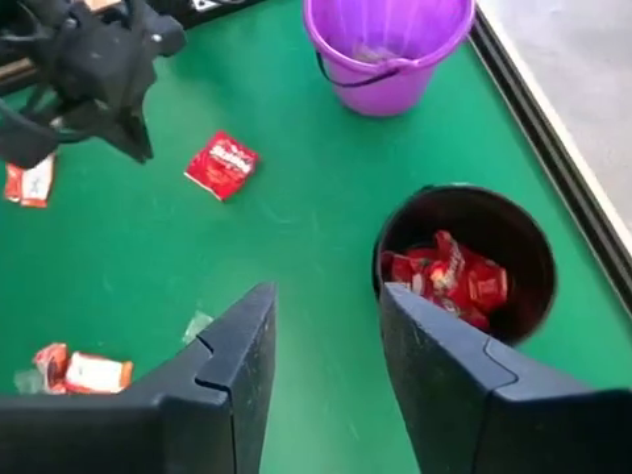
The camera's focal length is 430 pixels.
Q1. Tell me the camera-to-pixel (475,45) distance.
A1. roughly 557 millimetres

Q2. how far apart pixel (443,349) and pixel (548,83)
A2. roughly 1677 millimetres

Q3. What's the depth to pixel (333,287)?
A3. roughly 479 millimetres

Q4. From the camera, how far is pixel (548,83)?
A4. roughly 1466 millimetres

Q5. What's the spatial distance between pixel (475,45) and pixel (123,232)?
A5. roughly 507 millimetres

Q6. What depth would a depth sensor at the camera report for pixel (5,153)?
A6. roughly 314 millimetres

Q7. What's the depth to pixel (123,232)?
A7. roughly 517 millimetres

